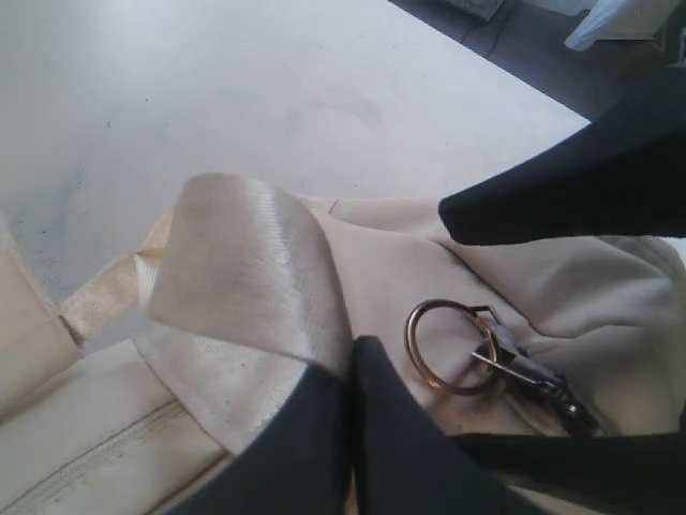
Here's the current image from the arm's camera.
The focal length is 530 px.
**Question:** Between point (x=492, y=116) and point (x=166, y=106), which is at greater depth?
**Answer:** Point (x=492, y=116)

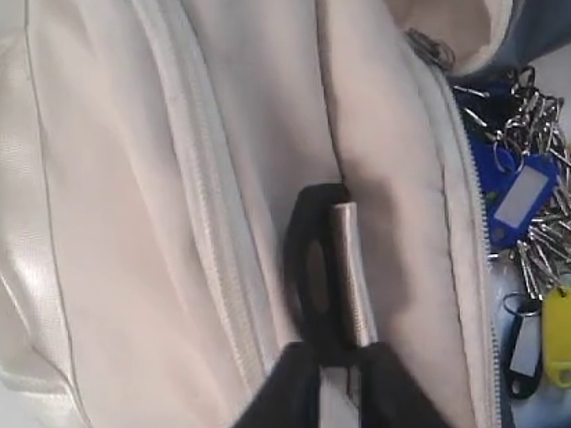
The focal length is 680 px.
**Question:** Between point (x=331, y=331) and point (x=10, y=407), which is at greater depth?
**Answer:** Point (x=10, y=407)

